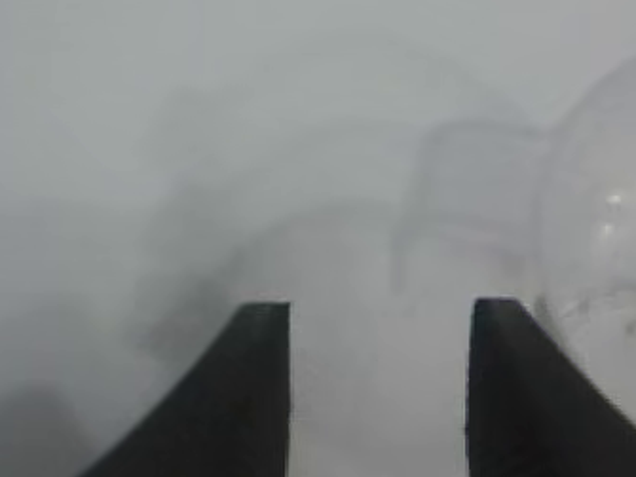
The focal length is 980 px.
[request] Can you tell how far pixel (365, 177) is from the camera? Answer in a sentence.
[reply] The image puts pixel (365, 177) at a depth of 8.7 in.
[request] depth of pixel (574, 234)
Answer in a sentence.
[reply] Judging by eye, pixel (574, 234) is 8.3 in from the camera.
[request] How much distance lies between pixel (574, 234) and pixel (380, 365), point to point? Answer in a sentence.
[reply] A straight line from pixel (574, 234) to pixel (380, 365) would be 2.0 in long.
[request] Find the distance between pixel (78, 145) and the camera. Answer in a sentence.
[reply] The range from the camera to pixel (78, 145) is 9.1 in.
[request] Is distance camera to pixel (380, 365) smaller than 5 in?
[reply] No.
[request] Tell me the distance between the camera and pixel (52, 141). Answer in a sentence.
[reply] The depth of pixel (52, 141) is 9.2 in.
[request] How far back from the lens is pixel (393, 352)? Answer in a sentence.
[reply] In this image, the depth of pixel (393, 352) is roughly 7.9 in.
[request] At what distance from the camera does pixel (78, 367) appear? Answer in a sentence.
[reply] The camera sees pixel (78, 367) at a depth of 8.1 in.
